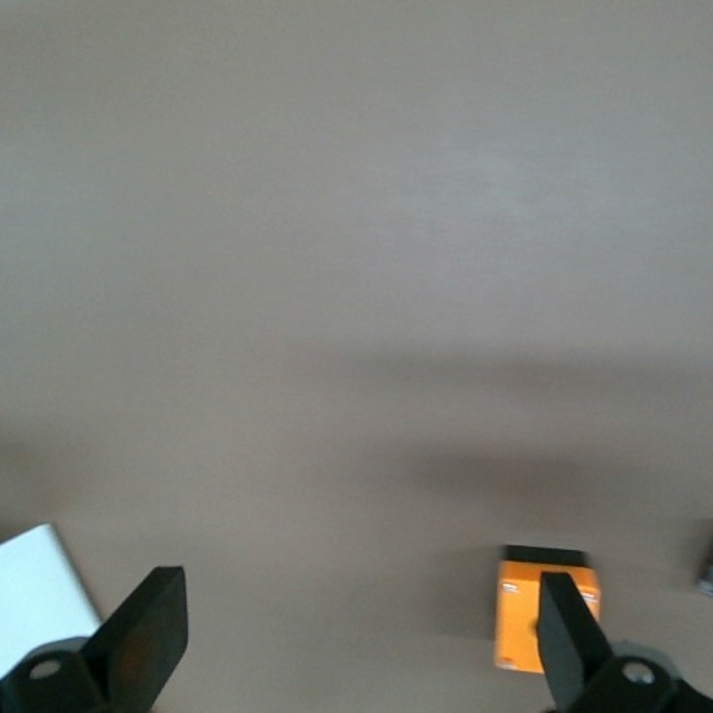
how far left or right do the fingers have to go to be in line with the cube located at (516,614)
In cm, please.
right: 9.8
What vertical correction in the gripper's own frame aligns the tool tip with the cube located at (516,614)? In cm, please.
down: 16.5
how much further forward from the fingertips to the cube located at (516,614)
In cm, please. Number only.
28.2
